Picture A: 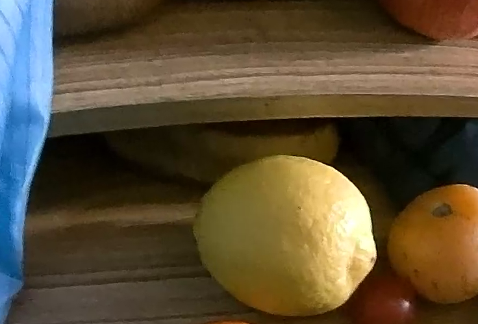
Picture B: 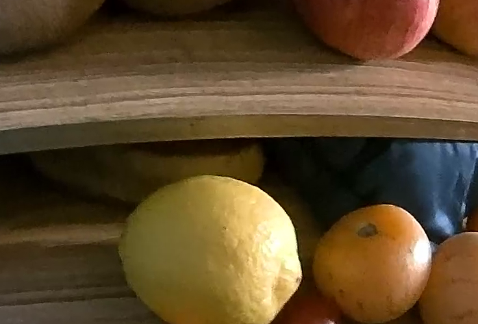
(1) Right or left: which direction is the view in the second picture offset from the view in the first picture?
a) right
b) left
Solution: a) right
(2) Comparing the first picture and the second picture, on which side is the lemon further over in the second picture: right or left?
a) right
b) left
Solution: b) left
